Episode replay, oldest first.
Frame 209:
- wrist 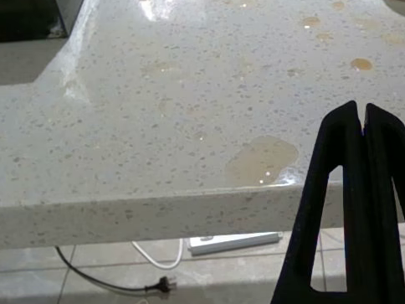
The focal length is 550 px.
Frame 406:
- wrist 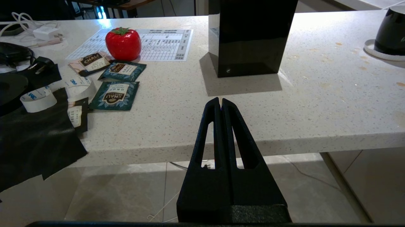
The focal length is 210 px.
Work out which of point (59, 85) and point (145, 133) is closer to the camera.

point (145, 133)

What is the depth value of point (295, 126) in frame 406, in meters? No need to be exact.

0.33

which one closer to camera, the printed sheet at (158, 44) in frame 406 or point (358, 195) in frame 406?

printed sheet at (158, 44) in frame 406

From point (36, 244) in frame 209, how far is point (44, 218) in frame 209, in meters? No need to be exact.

0.02

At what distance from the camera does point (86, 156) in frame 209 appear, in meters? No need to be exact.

0.36

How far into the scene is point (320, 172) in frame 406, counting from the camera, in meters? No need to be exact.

1.21

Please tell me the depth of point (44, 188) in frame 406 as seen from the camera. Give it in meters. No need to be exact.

0.96

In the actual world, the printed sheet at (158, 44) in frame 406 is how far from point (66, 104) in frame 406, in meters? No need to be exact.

0.29

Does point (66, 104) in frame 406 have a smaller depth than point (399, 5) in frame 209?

yes

